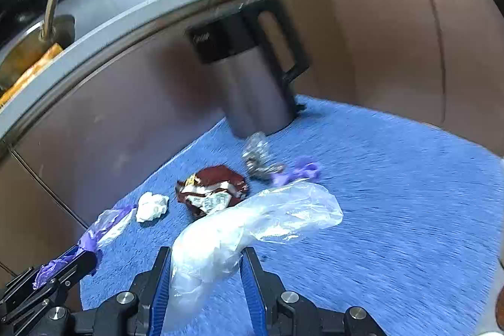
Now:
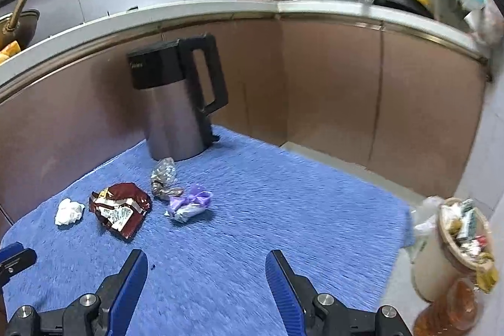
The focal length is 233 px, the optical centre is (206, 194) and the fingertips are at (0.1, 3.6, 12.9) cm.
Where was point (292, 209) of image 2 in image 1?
[402, 175]
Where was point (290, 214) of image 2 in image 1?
[402, 180]
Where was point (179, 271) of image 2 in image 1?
[296, 260]
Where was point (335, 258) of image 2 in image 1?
[456, 226]
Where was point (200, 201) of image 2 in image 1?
[308, 175]
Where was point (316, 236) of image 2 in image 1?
[434, 204]
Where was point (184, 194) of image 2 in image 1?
[285, 170]
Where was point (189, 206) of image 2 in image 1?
[297, 182]
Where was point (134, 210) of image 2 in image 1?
[231, 194]
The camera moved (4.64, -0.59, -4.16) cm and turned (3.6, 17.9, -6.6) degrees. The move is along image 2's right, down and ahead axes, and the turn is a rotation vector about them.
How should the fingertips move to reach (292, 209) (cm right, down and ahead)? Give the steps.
Match in image 1: (402, 175)
Lens distortion: too large to triangulate
Depth ≈ 32.0 cm
Right of the camera ≈ 12.3 cm
Down from the camera ≈ 2.1 cm
From the fingertips = (right, down, depth) - fingertips = (12.3, 2.1, 32.0) - (0.1, 3.6, 12.9) = (12.2, -1.5, 19.1) cm
If I closed now, would that point be between the fingertips? no
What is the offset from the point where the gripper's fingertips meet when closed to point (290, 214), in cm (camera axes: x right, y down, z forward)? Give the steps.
Match in image 1: (402, 180)
Lens distortion: too large to triangulate
Depth ≈ 31.4 cm
Right of the camera ≈ 11.8 cm
Down from the camera ≈ 2.8 cm
From the fingertips = (right, down, depth) - fingertips = (11.8, 2.8, 31.4) - (0.1, 3.6, 12.9) = (11.7, -0.8, 18.5) cm
If I closed now, would that point be between the fingertips? no
